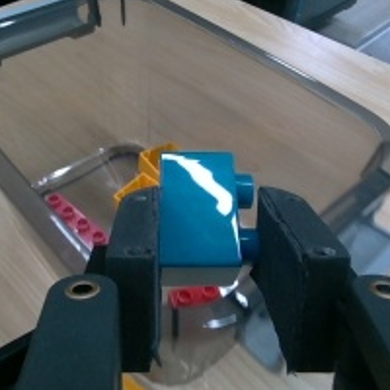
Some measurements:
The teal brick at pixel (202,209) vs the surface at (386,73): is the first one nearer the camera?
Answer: yes
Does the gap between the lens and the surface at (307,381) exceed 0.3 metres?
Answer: no
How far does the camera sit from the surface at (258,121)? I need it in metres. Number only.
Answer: 0.272
